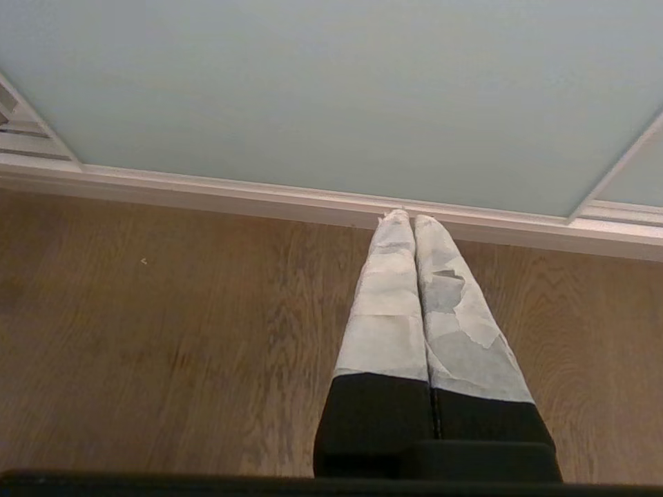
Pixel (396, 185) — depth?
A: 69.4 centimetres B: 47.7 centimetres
A
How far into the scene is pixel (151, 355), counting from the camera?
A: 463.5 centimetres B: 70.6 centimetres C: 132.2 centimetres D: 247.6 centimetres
B
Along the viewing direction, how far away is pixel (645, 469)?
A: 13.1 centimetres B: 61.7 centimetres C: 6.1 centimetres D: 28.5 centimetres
B
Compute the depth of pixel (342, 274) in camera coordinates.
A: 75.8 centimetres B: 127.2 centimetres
A
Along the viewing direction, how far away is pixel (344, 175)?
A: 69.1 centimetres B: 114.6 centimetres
A
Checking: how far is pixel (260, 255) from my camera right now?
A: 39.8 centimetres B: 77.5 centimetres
B
